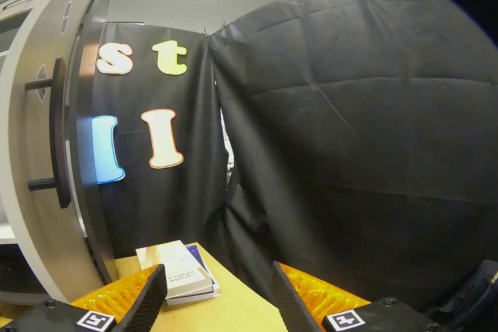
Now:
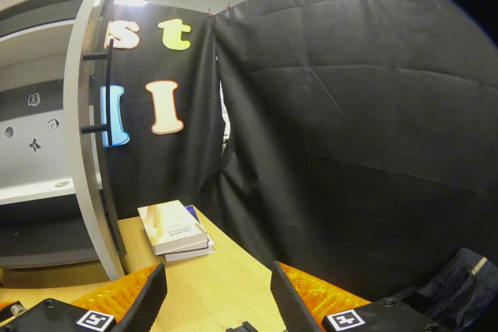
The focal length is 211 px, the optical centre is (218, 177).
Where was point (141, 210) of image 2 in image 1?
[140, 251]
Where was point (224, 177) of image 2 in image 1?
[230, 212]
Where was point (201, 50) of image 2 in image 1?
[198, 74]
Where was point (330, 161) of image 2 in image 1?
[345, 189]
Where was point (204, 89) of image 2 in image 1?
[204, 116]
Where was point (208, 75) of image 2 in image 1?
[207, 101]
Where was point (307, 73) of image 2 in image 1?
[312, 93]
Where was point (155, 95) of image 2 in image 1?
[152, 125]
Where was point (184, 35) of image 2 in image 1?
[180, 58]
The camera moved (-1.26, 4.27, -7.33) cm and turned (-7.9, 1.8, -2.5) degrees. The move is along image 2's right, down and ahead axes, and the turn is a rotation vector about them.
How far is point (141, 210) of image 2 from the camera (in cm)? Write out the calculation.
Same point in image 1: (140, 251)
Lens distortion: too large to triangulate
Estimated depth ≈ 75.6 cm
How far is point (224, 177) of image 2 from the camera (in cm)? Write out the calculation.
Same point in image 1: (230, 212)
Lens distortion: small
With the camera's turn undone = (230, 212) rotated by (7.9, -1.8, 2.5) degrees = (222, 183)
Parallax in y = 183 - 177 = 6 px, too small to triangulate
Estimated depth ≈ 121.0 cm
